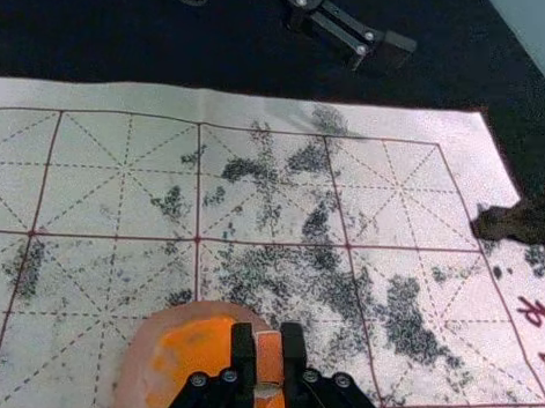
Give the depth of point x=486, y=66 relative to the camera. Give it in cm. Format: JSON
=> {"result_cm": 46.1}
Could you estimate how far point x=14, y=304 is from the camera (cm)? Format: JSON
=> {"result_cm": 23.6}
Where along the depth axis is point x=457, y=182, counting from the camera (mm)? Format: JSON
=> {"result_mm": 358}
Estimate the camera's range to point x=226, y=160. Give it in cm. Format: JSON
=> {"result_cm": 32.4}
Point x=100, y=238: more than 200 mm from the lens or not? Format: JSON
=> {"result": true}
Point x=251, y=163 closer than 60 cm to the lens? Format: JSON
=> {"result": true}
